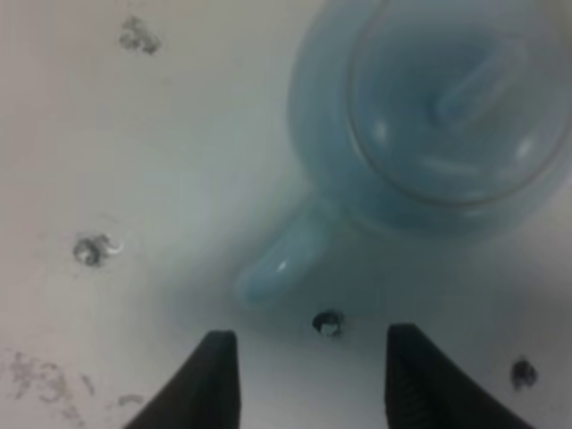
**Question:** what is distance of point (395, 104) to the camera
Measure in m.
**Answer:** Maybe 0.180 m.

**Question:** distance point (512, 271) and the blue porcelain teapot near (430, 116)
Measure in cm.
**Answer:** Straight line: 6.2 cm.

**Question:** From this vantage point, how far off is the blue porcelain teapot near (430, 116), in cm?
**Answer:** That's 18.0 cm.

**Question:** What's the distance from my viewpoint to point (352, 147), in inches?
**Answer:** 7.2 in or so.

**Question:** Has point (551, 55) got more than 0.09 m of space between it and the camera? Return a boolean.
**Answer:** True

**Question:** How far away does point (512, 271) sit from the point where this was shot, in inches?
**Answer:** It's 7.5 in away.

